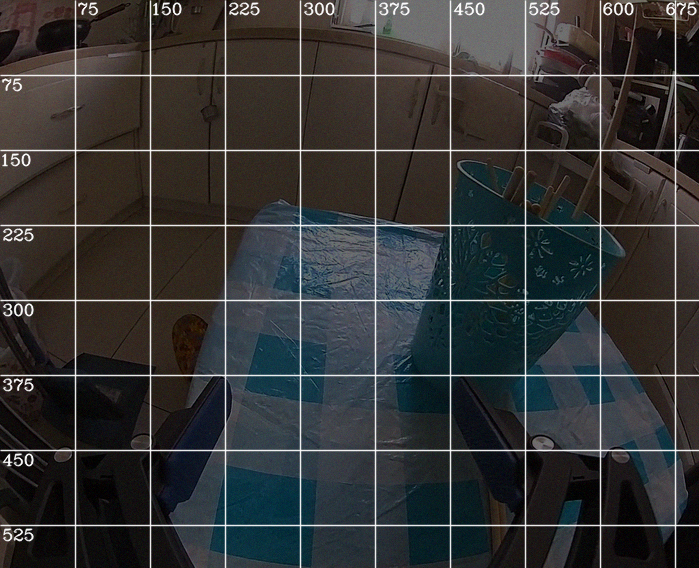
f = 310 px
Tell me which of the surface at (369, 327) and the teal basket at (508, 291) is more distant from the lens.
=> The surface at (369, 327).
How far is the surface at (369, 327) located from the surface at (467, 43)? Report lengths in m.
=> 1.584 m.
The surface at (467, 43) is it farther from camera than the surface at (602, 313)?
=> Yes.
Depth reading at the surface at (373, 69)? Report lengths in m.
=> 0.811 m.
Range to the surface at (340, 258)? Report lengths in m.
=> 0.348 m.
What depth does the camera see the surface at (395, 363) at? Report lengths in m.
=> 0.247 m.
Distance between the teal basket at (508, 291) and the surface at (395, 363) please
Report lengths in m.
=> 0.120 m.
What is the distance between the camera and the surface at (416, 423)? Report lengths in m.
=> 0.203 m.
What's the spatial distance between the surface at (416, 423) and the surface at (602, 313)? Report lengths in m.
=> 1.022 m.
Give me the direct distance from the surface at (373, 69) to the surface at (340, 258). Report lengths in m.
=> 0.806 m.
